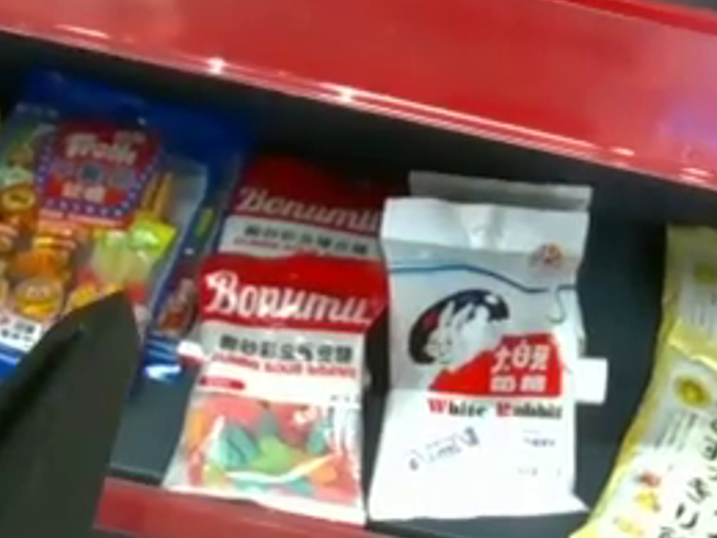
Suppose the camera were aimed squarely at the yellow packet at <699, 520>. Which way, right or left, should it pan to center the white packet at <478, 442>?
left

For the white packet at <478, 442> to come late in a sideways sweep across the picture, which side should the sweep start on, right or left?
left

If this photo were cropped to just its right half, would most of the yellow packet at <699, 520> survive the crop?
yes

